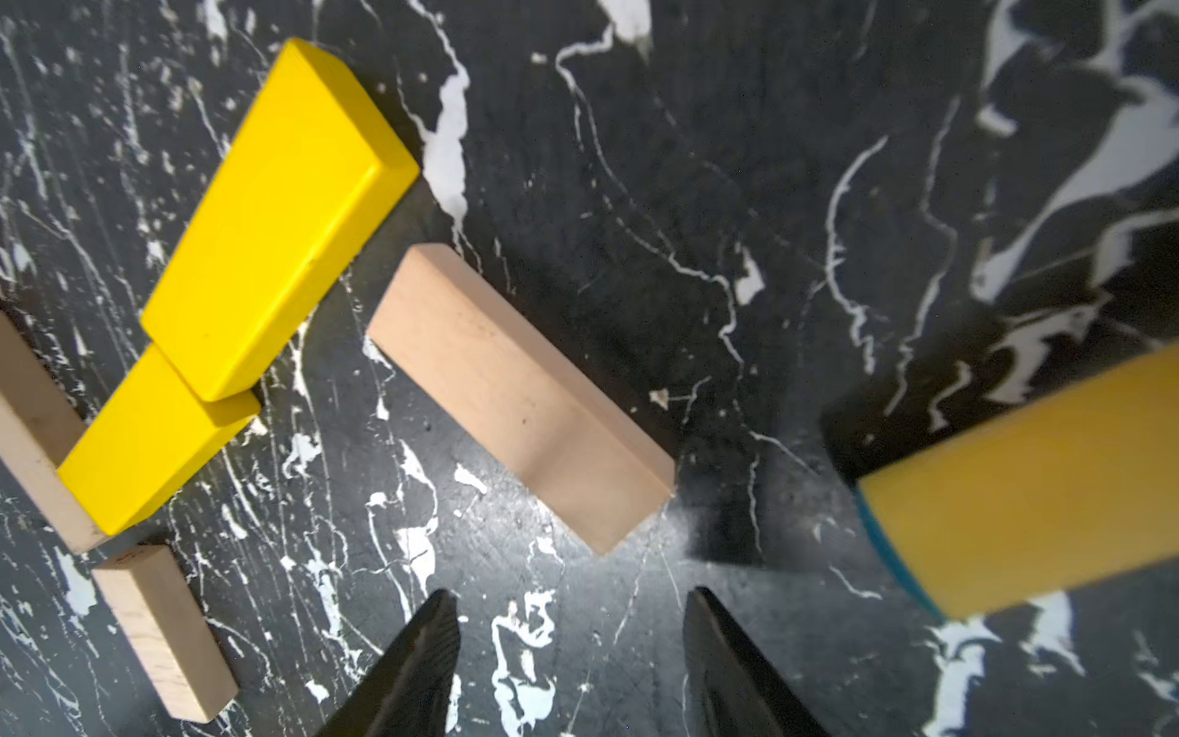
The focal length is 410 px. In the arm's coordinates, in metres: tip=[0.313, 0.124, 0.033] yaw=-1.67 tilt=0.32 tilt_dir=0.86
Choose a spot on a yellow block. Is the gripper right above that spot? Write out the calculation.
Yellow block: at (317, 170)
Going straight down, the gripper lands at: (596, 546)
Gap right in the picture ≈ -0.058 m
Gap up in the picture ≈ 0.089 m
Picture right, in the arm's axes = (cos(yaw), sin(yaw)) = (cos(-1.67), sin(-1.67)) = (-0.099, -0.995)
Picture up, in the arm's axes = (-sin(yaw), cos(yaw)) = (0.995, -0.099)
Move = gap right × picture right + gap up × picture up = -0.058 × (-0.099, -0.995) + 0.089 × (0.995, -0.099) = (0.094, 0.049) m
New position = tip + move = (0.313, 0.124) + (0.094, 0.049) = (0.407, 0.173) m
Length of the move = √(0.094² + 0.049²) = 0.106 m
Lined up (within 0.02 m)? 0.106 ≥ 0.02, so no
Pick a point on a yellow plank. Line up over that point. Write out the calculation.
Yellow plank: at (1038, 505)
Going straight down, the gripper lands at: (596, 546)
Gap right in the picture ≈ 0.072 m
Gap up in the picture ≈ 0.040 m
Picture right, in the arm's axes = (cos(yaw), sin(yaw)) = (cos(-1.67), sin(-1.67)) = (-0.099, -0.995)
Picture up, in the arm's axes = (-sin(yaw), cos(yaw)) = (0.995, -0.099)
Move = gap right × picture right + gap up × picture up = 0.072 × (-0.099, -0.995) + 0.040 × (0.995, -0.099) = (0.033, -0.076) m
New position = tip + move = (0.313, 0.124) + (0.033, -0.076) = (0.346, 0.048) m
Length of the move = √(0.033² + (-0.076)²) = 0.083 m
Lined up to begin with (within 0.02 m)? 0.083 ≥ 0.02, so no
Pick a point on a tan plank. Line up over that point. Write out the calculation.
Tan plank: at (444, 326)
Going straight down, the gripper lands at: (596, 546)
Gap right in the picture ≈ -0.031 m
Gap up in the picture ≈ 0.059 m
Picture right, in the arm's axes = (cos(yaw), sin(yaw)) = (cos(-1.67), sin(-1.67)) = (-0.099, -0.995)
Picture up, in the arm's axes = (-sin(yaw), cos(yaw)) = (0.995, -0.099)
Move = gap right × picture right + gap up × picture up = -0.031 × (-0.099, -0.995) + 0.059 × (0.995, -0.099) = (0.062, 0.025) m
New position = tip + move = (0.313, 0.124) + (0.062, 0.025) = (0.375, 0.149) m
Length of the move = √(0.062² + 0.025²) = 0.067 m
Lined up to begin with (within 0.02 m)? 0.067 ≥ 0.02, so no
